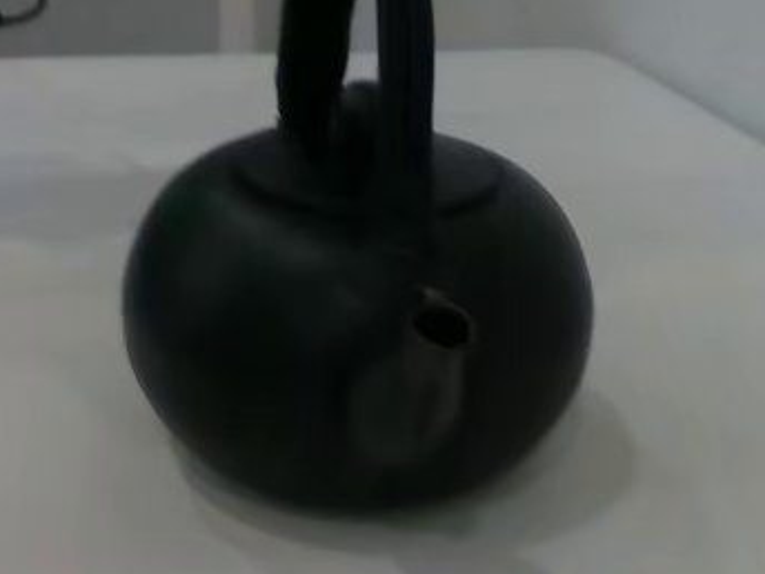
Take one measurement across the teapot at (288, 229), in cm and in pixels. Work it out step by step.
Physical size ~ 10.3 cm
Edge pixels: (123, 308), (469, 144)
Size in pixels = sqrt((469 - 123)**2 + (308 - 144)**2) = 383 px
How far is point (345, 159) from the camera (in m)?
0.34
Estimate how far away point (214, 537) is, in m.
0.36
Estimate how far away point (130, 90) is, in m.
0.69
